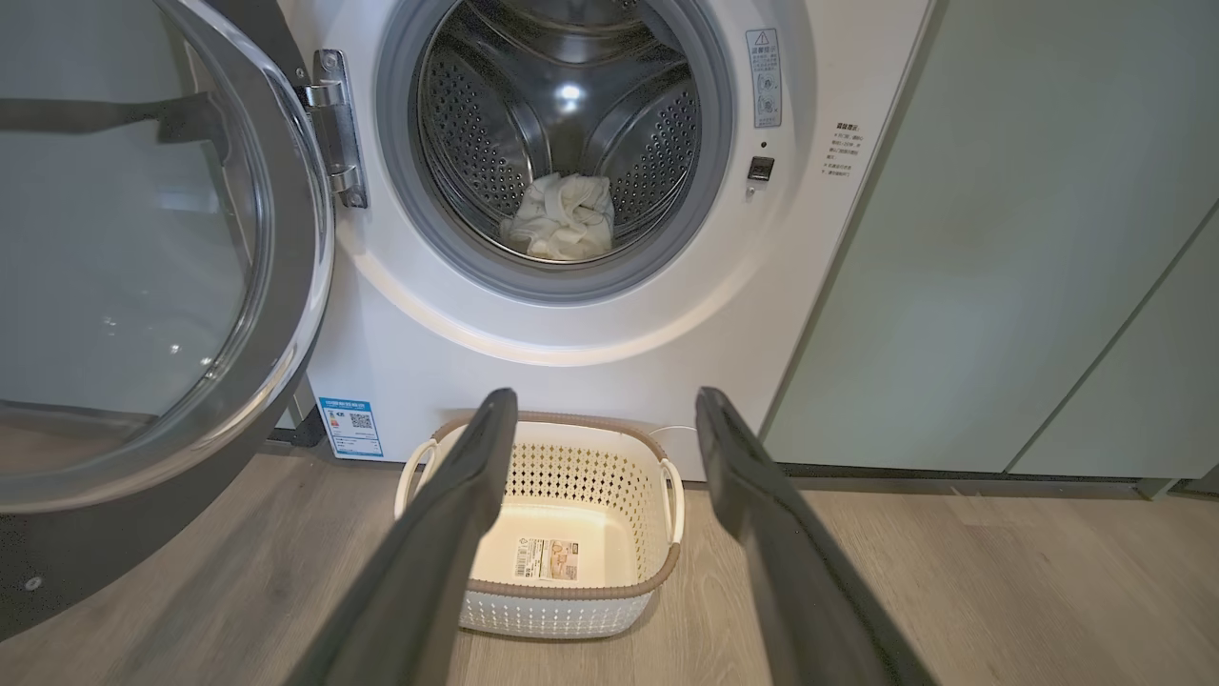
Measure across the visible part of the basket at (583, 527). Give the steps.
Physical size ~ 24.5 cm
Opposite edges: (556, 638), (610, 421)
Apparent size = sqrt((610 - 556)**2 + (638 - 421)**2) = 224 px
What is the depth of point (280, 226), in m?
0.33
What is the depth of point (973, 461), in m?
0.68
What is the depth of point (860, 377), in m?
0.58
